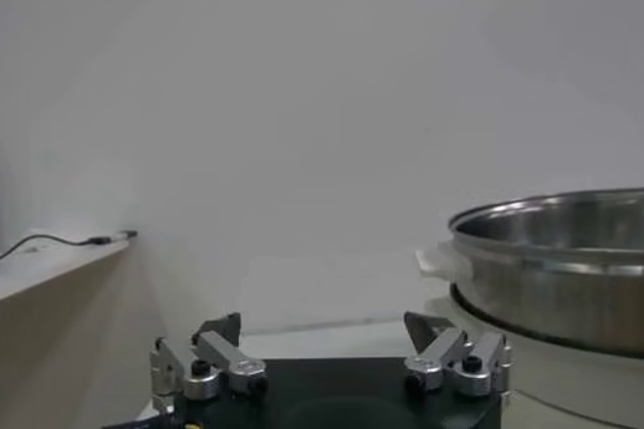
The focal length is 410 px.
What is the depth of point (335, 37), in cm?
68.3
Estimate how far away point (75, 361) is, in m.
0.817
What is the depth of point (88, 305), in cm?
79.6
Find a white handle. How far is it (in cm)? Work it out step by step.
Location: (443, 264)
Opposite edges: (420, 273), (465, 258)
Size in pixels = √((465 - 420)² + (273 - 258)²) = 47 px
Actual size ≈ 4.2 cm
Distance from the camera = focal length × actual size / size in pixels = 410 × 4.2 / 47 = 36.6 cm
